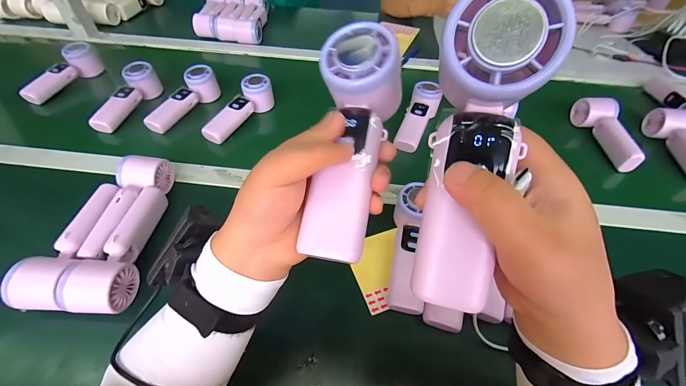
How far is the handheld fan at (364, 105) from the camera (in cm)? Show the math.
Edge pixels: (368, 21), (338, 261)
Real size ≈ 17.0 cm
Size in pixels = √((368 - 338)² + (261 - 21)²) = 242 px
Focal length ≈ 300 px
Distance = focal length × real size / size in pixels = 300 × 17.0 / 242 = 21.1 cm
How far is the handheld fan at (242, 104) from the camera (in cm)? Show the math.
Edge pixels: (268, 77), (214, 143)
Real size ≈ 16.0 cm
Size in pixels = √((268 - 214)² + (143 - 77)²) = 85 px
Distance = focal length × real size / size in pixels = 300 × 16.0 / 85 = 56.5 cm
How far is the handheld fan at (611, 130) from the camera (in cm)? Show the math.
Edge pixels: (579, 98), (642, 162)
Real size ≈ 16.5 cm
Size in pixels = √((642 - 579)² + (162 - 98)²) = 90 px
Distance = focal length × real size / size in pixels = 300 × 16.5 / 90 = 55.0 cm
